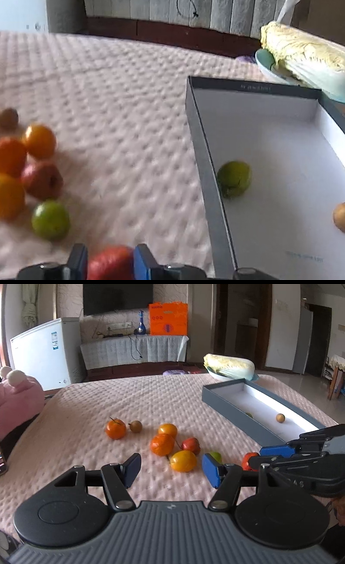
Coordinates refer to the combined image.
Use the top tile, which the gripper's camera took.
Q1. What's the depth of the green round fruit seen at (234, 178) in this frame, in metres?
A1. Depth: 0.248 m.

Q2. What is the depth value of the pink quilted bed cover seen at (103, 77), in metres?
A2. The pink quilted bed cover seen at (103, 77) sits about 0.433 m away.

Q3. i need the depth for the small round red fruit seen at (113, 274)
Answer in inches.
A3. Estimated at 6.3 in.

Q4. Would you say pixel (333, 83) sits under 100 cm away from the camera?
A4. yes

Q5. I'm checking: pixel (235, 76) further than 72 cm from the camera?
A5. no

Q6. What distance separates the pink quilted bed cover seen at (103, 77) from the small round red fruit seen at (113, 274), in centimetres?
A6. Roughly 32.0 cm.

